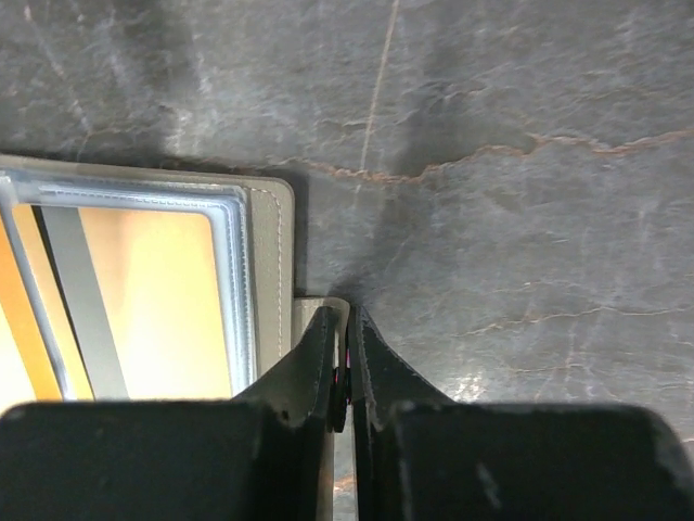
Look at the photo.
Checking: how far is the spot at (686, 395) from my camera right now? About 0.167m.
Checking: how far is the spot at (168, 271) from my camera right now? About 0.140m.
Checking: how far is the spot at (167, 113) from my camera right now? About 0.123m.
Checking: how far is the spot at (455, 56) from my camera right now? About 0.114m.
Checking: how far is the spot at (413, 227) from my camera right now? About 0.137m.
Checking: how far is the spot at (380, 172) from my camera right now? About 0.129m.
